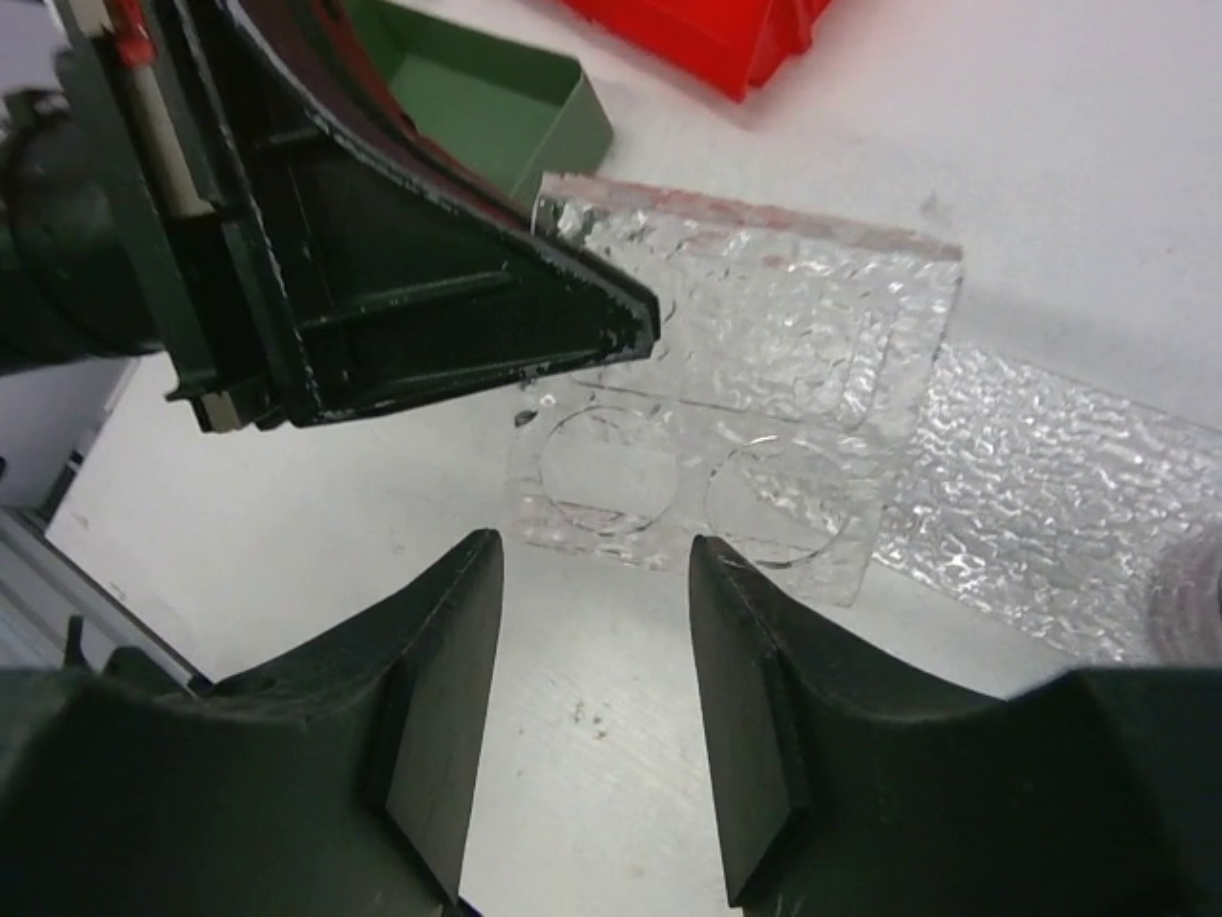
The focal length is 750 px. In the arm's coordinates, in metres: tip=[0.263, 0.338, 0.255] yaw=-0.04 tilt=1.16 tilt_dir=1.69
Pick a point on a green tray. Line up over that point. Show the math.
Green tray: pixel (510, 109)
Spot straight below the gripper: (772, 615)
Error right in the picture ~ -0.150 m
Error up in the picture ~ 0.329 m
Picture right, in the arm's axes = (cos(yaw), sin(yaw)) = (cos(-0.04), sin(-0.04)) = (0.999, -0.040)
Picture up, in the arm's axes = (-sin(yaw), cos(yaw)) = (0.040, 0.999)
Move = error right * picture right + error up * picture up = -0.150 * (0.999, -0.040) + 0.329 * (0.040, 0.999) = (-0.137, 0.335) m
Target = tip + move = (0.263, 0.338) + (-0.137, 0.335) = (0.126, 0.673) m
Length of the move = sqrt((-0.137)**2 + 0.335**2) = 0.362 m
Lined up already (within 0.02 m)? 0.362 >= 0.02, so no
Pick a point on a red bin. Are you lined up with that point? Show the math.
Red bin: pixel (732, 42)
Spot straight below the gripper: (772, 615)
Error right in the picture ~ 0.003 m
Error up in the picture ~ 0.298 m
Picture right, in the arm's axes = (cos(yaw), sin(yaw)) = (cos(-0.04), sin(-0.04)) = (0.999, -0.040)
Picture up, in the arm's axes = (-sin(yaw), cos(yaw)) = (0.040, 0.999)
Move = error right * picture right + error up * picture up = 0.003 * (0.999, -0.040) + 0.298 * (0.040, 0.999) = (0.015, 0.298) m
Target = tip + move = (0.263, 0.338) + (0.015, 0.298) = (0.278, 0.636) m
Length of the move = sqrt(0.015**2 + 0.298**2) = 0.298 m
Lined up (within 0.02 m)? 0.298 >= 0.02, so no
